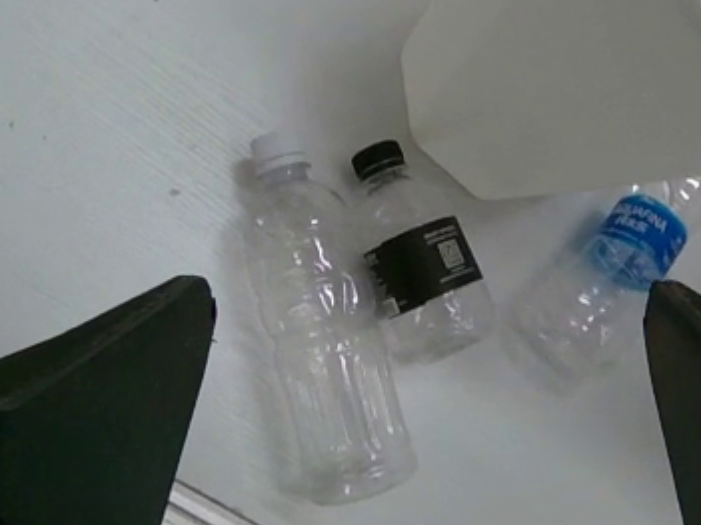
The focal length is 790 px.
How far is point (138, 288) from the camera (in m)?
0.44
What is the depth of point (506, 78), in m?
0.39
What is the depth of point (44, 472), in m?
0.09
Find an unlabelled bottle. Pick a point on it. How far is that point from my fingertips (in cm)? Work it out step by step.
Where the fingertips would meet: at (424, 295), depth ~ 14.9 cm
Unlabelled bottle: at (310, 278), depth ~ 42.5 cm
Forward = object depth - fingertip depth = 42.5 - 14.9 = 27.6 cm
Right of the fingertips ~ -7.1 cm
Down from the fingertips ~ 2.2 cm
Distance = sqrt(forward**2 + right**2 + down**2) = sqrt(27.6**2 + (-7.1)**2 + 2.2**2) = 28.6 cm
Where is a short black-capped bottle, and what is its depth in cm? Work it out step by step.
Pixel: (434, 298)
Edge pixels: (380, 142), (450, 354)
Span in pixels = sqrt((450 - 380)**2 + (354 - 142)**2) = 223 px
Real span ~ 13.5 cm
Depth = focal length * real span / span in pixels = 790 * 13.5 / 223 = 47.8 cm
